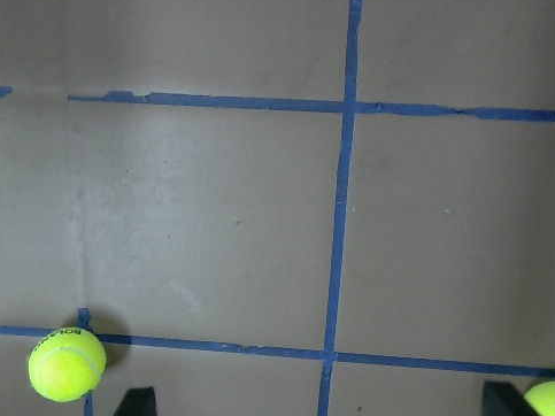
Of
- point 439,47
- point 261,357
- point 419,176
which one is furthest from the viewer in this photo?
point 261,357

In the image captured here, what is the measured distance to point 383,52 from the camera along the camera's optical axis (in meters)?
0.44

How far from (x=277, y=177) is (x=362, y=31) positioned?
0.14 m

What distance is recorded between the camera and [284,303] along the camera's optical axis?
1.671 feet

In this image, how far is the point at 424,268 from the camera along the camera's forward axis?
0.49 m

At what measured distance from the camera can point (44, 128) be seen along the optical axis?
1.583 ft

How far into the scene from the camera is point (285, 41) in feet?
1.46

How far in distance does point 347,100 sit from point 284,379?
0.28 meters

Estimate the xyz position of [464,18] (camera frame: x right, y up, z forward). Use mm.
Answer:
(152, 154, 428)

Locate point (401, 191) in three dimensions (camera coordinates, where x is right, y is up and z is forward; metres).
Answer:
(0.110, 0.015, 0.470)

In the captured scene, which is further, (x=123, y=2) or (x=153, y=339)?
(x=153, y=339)

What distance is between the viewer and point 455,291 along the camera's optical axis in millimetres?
491

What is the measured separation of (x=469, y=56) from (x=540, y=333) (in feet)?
0.87

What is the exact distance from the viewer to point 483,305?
49.3 cm

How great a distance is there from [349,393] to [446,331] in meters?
0.11

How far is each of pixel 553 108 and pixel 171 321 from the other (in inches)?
15.59

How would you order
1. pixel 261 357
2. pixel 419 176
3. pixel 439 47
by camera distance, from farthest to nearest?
1. pixel 261 357
2. pixel 419 176
3. pixel 439 47

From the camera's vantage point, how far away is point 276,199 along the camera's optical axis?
48.2cm

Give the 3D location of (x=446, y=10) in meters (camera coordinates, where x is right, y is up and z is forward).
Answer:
(0.137, 0.160, 0.427)

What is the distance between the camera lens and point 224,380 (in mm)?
538

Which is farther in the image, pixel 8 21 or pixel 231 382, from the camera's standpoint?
pixel 231 382

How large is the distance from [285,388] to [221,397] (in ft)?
0.22

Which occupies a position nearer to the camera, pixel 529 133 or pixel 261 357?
pixel 529 133
